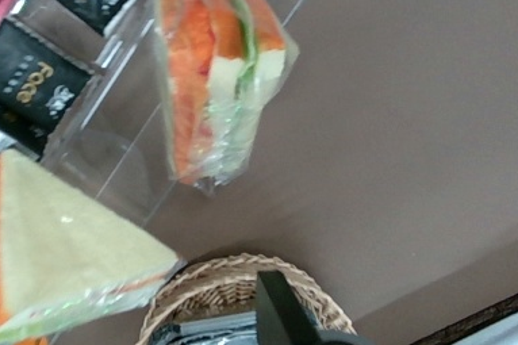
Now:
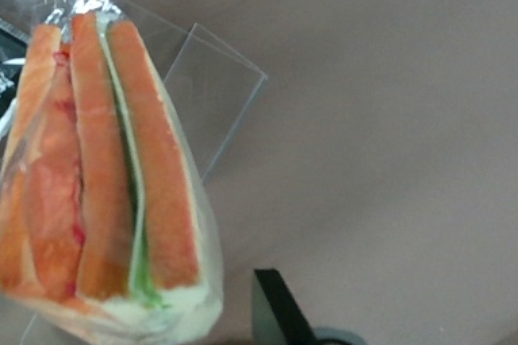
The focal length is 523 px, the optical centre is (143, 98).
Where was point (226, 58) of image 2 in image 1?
hidden
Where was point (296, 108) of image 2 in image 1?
[314, 56]
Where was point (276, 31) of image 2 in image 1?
out of view
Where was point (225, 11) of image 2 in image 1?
out of view
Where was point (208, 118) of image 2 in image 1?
hidden
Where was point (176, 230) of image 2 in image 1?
[269, 30]
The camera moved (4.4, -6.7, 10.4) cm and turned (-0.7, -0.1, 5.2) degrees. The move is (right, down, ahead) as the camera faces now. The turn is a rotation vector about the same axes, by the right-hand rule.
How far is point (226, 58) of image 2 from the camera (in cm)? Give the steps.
Match in image 1: hidden, so can't triangulate
Estimated depth: about 36.9 cm
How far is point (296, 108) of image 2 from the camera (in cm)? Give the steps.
Match in image 1: (314, 56)
Lens distortion: small
Corrected for the turn = (314, 56) rotated by (0.7, 0.1, -5.2) degrees = (310, 34)
Parallax in y = 34 - 108 = -74 px
Pixels from centre = 34 - 98 = -64 px
Depth = (focal length * move down - pixels from centre * move ahead) / parallax = (523 * (-6.7) - (-64) * 10.4) / (-74) = (-3504.1 - (-665.6)) / (-74) = -2838.5 / (-74) = 38.4 cm
